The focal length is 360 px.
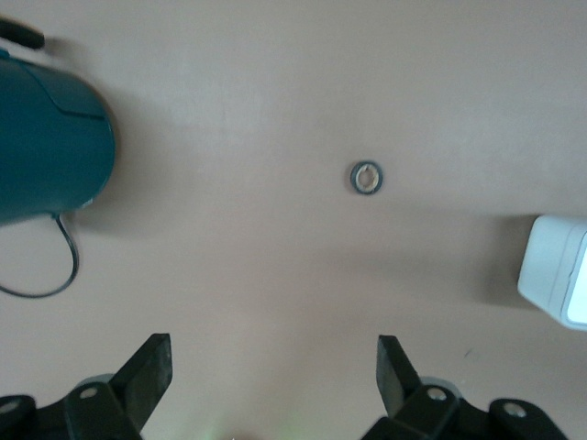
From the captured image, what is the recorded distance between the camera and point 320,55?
0.54 m

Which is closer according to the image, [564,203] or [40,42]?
[40,42]

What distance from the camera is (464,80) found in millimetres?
545

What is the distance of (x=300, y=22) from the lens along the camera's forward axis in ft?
1.75

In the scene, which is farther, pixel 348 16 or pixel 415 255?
pixel 415 255

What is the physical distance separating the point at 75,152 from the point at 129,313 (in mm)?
303

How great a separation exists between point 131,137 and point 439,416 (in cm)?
60.2

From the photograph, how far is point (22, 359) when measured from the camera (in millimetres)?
665

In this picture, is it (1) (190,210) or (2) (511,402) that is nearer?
(2) (511,402)

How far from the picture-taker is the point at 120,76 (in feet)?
1.83

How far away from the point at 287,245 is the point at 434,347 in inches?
12.77

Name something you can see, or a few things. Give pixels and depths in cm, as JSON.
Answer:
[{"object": "tape roll", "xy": [367, 177], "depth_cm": 57.8}, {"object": "bin", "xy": [559, 284], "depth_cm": 49.9}]

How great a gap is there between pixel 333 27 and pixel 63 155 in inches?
16.63

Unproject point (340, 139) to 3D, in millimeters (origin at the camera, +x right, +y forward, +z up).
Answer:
(71, 568, 134)

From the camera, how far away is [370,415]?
0.67 m

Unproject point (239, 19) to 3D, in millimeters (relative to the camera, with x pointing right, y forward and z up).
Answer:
(-86, 536, 310)

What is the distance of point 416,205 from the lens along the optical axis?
586 mm

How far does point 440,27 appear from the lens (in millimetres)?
530
